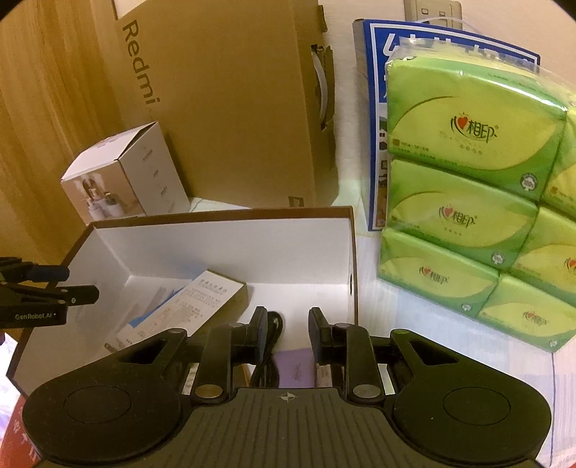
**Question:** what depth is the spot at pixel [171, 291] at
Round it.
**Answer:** 0.34m

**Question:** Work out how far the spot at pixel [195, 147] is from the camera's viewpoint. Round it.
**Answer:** 0.39m

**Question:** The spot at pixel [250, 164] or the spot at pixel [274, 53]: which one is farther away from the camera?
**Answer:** the spot at pixel [250, 164]

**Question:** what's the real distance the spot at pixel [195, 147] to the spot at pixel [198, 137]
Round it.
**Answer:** 0.02m

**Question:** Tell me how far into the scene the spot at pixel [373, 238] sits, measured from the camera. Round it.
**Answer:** 0.36m

